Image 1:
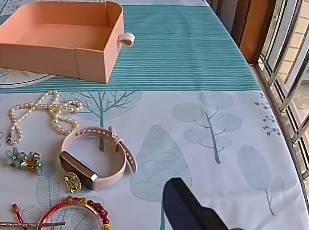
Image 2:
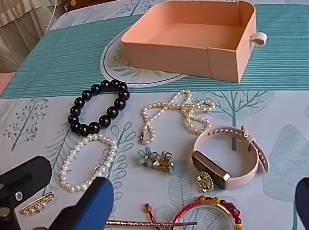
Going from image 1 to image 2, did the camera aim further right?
No

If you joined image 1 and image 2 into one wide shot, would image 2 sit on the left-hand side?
Yes

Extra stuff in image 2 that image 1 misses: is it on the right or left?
Left

